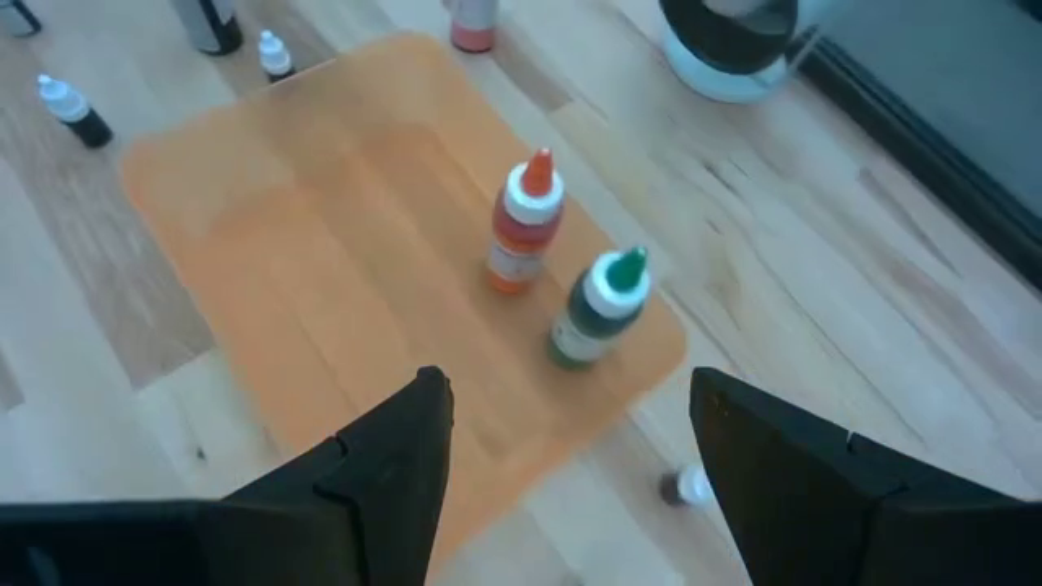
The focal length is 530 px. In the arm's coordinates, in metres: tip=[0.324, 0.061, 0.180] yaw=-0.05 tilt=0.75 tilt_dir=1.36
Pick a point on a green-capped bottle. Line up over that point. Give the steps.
Green-capped bottle: pixel (612, 285)
Where the gripper would land: (491, 461)
Offset right in the picture ≈ 0.045 m
Offset up in the picture ≈ 0.068 m
Picture right, in the arm's axes = (cos(yaw), sin(yaw)) = (cos(-0.05), sin(-0.05)) = (0.999, -0.050)
Picture up, in the arm's axes = (-sin(yaw), cos(yaw)) = (0.050, 0.999)
Move = offset right * picture right + offset up * picture up = 0.045 * (0.999, -0.050) + 0.068 * (0.050, 0.999) = (0.048, 0.066) m
New position = tip + move = (0.324, 0.061) + (0.048, 0.066) = (0.372, 0.127) m
Distance to move = sqrt(0.048^2 + 0.066^2) = 0.082 m
Already lined up (within 0.02 m)? 0.082 >= 0.02, so no
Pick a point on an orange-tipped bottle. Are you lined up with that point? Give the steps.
Orange-tipped bottle: pixel (529, 202)
Where the gripper would land: (491, 461)
Offset right in the picture ≈ 0.008 m
Offset up in the picture ≈ 0.110 m
Picture right, in the arm's axes = (cos(yaw), sin(yaw)) = (cos(-0.05), sin(-0.05)) = (0.999, -0.050)
Picture up, in the arm's axes = (-sin(yaw), cos(yaw)) = (0.050, 0.999)
Move = offset right * picture right + offset up * picture up = 0.008 * (0.999, -0.050) + 0.110 * (0.050, 0.999) = (0.013, 0.109) m
New position = tip + move = (0.324, 0.061) + (0.013, 0.109) = (0.337, 0.170) m
Distance to move = sqrt(0.013^2 + 0.109^2) = 0.110 m
Lined up (within 0.02 m)? 0.110 >= 0.02, so no
